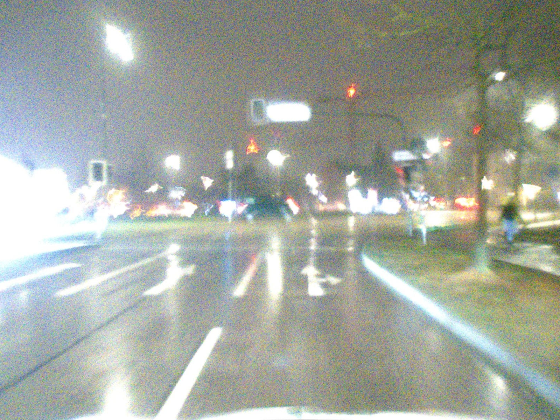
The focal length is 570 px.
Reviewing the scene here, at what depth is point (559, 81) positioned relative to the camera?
10586mm

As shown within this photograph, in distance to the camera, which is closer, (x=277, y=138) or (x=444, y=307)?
(x=444, y=307)

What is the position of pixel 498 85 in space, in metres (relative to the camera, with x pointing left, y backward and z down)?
(-3.94, -10.02, -2.14)

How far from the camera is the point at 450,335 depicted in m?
6.85

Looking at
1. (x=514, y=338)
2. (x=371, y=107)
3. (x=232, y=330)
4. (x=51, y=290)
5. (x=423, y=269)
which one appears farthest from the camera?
(x=371, y=107)

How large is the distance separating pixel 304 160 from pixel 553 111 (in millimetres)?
17472

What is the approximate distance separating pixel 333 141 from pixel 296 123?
1.88 metres

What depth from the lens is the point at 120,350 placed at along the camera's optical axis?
20.7ft

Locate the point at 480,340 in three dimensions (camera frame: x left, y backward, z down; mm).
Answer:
(-2237, -6219, 1386)

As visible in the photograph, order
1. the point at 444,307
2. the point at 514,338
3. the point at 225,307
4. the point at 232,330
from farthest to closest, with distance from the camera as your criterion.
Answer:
1. the point at 225,307
2. the point at 444,307
3. the point at 232,330
4. the point at 514,338

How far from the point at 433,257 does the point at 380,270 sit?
1973mm

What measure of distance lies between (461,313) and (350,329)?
1615 millimetres

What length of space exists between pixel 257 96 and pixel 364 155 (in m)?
5.57

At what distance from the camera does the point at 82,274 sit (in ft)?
43.2

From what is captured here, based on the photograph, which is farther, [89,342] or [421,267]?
[421,267]

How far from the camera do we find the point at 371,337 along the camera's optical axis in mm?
6740

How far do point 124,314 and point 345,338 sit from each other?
10.8 feet

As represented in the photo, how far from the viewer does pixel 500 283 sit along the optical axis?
380 inches

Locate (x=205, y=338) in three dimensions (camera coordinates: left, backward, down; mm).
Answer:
(863, -6614, 1425)

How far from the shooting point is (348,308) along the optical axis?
851 centimetres

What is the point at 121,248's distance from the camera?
20.4 m

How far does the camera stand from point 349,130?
2599 centimetres

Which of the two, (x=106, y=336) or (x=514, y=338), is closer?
(x=514, y=338)
